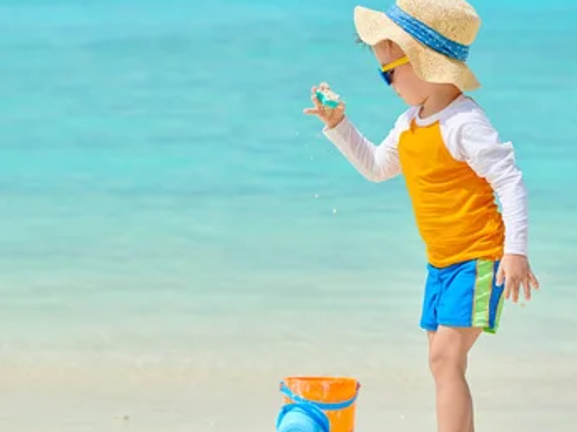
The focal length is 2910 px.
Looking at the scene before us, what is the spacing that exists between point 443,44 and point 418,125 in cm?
21

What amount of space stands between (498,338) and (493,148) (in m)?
3.98

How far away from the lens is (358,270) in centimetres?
1232

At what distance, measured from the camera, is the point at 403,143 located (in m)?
7.06

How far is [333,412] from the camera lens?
783 centimetres

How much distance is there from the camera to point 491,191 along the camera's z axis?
6.94 metres

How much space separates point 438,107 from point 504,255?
1.60ft

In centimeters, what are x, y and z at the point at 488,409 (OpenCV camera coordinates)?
(63, 61, 916)

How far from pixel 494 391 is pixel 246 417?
3.30ft

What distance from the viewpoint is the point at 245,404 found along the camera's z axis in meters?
9.25

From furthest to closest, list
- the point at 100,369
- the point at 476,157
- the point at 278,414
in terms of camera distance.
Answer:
the point at 100,369 > the point at 278,414 > the point at 476,157

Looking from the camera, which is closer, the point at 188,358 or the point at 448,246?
the point at 448,246

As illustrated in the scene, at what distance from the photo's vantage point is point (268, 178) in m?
15.6

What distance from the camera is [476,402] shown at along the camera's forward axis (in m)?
9.33

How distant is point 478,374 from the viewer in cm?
986

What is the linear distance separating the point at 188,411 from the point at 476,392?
101cm

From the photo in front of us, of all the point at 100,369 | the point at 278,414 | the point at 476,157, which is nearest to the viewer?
the point at 476,157

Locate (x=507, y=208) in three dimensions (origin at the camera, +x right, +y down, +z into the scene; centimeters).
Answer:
(50, -2, 665)

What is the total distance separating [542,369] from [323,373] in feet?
2.46

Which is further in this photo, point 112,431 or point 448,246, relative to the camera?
point 112,431

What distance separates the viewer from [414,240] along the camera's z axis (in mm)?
13330

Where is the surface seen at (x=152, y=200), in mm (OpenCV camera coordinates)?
(-696, -81, 14830)

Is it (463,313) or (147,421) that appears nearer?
(463,313)
